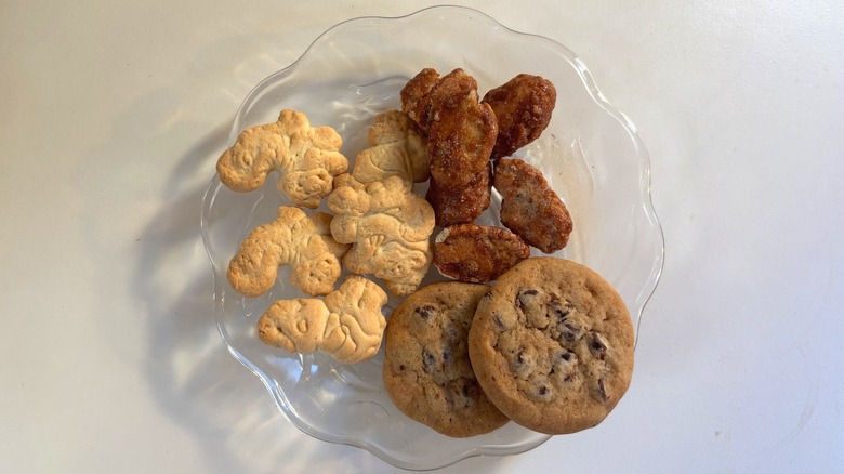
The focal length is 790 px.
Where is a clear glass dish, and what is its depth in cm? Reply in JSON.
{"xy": [347, 107], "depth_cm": 26.3}
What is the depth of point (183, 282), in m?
0.26
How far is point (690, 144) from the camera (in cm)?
27.5
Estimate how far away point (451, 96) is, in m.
0.24
